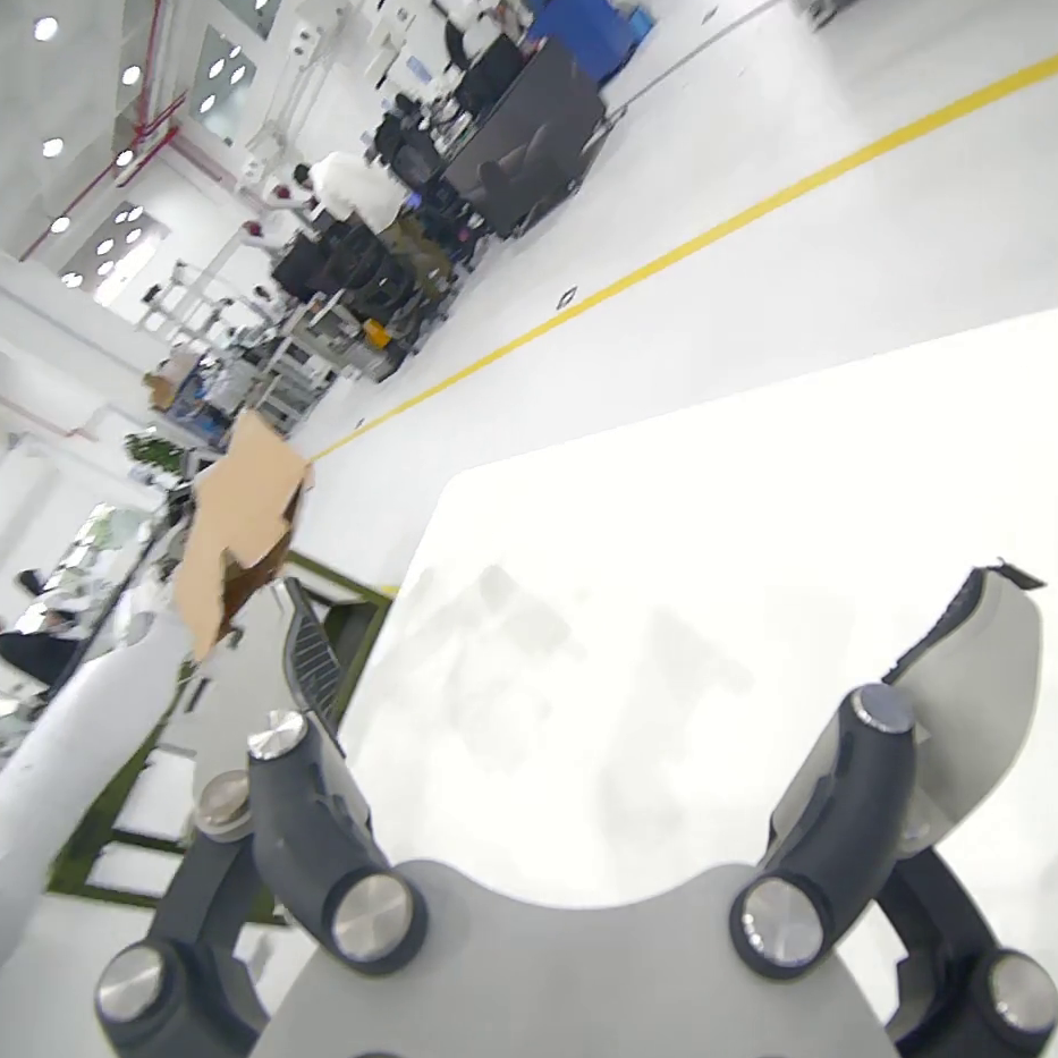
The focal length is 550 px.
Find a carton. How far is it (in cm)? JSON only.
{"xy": [238, 526], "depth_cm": 39.7}
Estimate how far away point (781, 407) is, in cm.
44.7
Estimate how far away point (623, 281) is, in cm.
209.7
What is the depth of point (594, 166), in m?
3.032
